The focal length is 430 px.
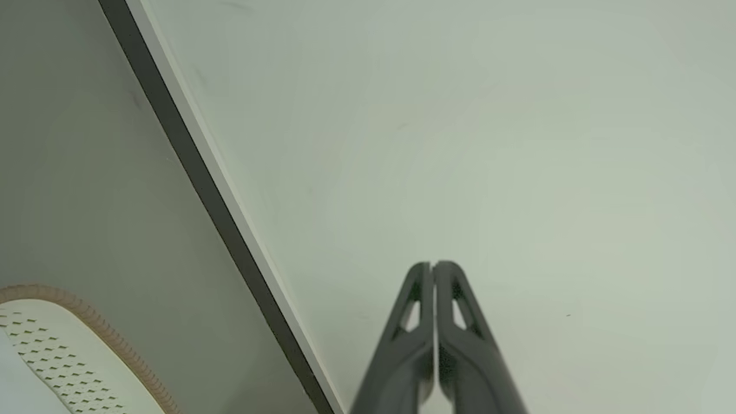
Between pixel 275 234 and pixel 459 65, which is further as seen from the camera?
pixel 275 234

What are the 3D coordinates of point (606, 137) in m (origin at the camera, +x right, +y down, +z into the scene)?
(0.346, -0.103, 0.585)

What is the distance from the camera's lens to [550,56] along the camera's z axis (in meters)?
0.557

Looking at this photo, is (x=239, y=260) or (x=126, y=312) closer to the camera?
(x=126, y=312)

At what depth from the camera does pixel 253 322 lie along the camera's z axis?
2.813 feet

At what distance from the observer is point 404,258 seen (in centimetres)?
75.8

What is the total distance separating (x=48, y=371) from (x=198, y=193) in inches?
15.13

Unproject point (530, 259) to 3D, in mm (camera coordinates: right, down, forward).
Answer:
(283, 90, 705)

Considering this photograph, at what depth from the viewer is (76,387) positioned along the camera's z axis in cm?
44.8

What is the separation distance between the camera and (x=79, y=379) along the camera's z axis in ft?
1.449

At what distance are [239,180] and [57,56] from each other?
0.926 ft

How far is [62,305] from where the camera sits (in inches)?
14.81

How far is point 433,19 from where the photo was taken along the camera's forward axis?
572 mm

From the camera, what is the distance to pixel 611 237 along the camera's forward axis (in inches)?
25.69

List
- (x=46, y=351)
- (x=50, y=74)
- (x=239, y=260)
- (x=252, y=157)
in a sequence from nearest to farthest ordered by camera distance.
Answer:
(x=46, y=351) < (x=50, y=74) < (x=252, y=157) < (x=239, y=260)

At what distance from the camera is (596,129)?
1.914 ft

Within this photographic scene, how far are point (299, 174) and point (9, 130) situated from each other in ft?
1.163

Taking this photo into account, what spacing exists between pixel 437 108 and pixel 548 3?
19.7 cm

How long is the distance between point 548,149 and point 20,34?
686 mm

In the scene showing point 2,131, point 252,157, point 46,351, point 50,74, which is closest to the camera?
point 46,351

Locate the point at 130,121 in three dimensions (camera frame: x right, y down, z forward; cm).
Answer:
(-34.7, -12.5, 67.8)

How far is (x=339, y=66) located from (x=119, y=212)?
36.8cm
